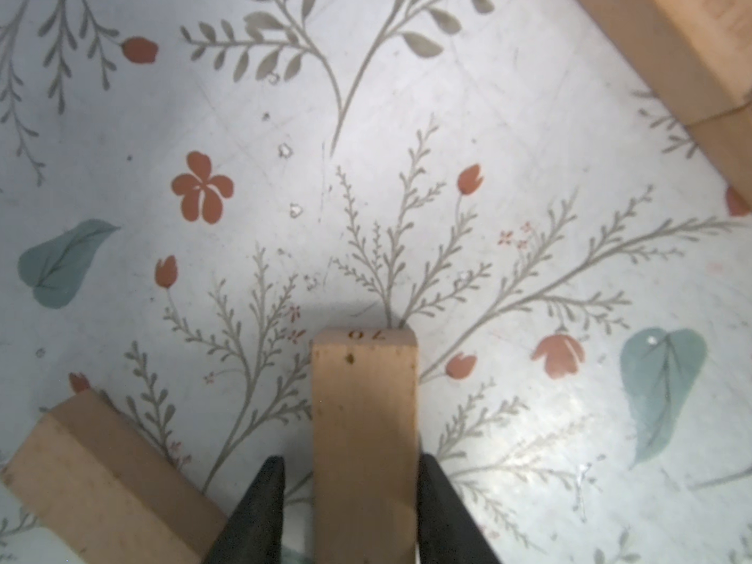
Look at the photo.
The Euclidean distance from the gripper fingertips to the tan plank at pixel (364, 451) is 1.8 cm.
